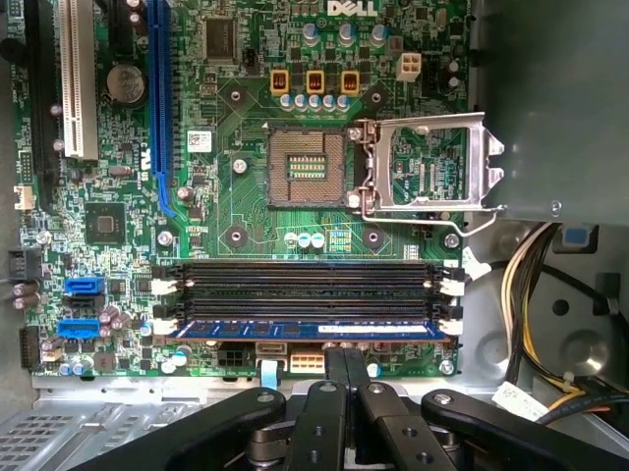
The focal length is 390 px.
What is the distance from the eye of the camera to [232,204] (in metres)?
0.21

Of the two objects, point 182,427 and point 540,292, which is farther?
point 540,292

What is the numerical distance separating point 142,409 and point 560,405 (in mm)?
221

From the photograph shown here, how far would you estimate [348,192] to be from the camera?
0.21m

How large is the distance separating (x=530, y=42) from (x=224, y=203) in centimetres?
16.3

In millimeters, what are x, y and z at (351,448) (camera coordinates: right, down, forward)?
(11, 62, 115)

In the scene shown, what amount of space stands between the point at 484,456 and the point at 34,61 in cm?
25.9

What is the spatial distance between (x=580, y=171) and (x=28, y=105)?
0.26 metres

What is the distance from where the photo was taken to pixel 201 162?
0.21 m

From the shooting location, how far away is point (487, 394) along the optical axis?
0.23 m

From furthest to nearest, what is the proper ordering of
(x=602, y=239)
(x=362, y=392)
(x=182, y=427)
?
(x=602, y=239) → (x=362, y=392) → (x=182, y=427)

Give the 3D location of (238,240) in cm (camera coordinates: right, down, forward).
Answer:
(-4.2, 0.1, 21.3)

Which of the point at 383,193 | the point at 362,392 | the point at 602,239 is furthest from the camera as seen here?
the point at 602,239

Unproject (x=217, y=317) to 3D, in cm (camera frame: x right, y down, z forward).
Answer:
(-5.3, 4.3, 21.2)

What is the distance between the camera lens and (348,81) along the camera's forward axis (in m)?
0.20

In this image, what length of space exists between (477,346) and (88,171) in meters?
0.24

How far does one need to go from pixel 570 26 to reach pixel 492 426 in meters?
0.14

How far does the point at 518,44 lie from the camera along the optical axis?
0.573 feet

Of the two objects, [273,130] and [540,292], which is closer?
[273,130]

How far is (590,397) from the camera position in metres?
0.18

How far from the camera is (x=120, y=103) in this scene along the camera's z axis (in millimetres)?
203

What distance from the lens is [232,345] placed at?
0.686 feet
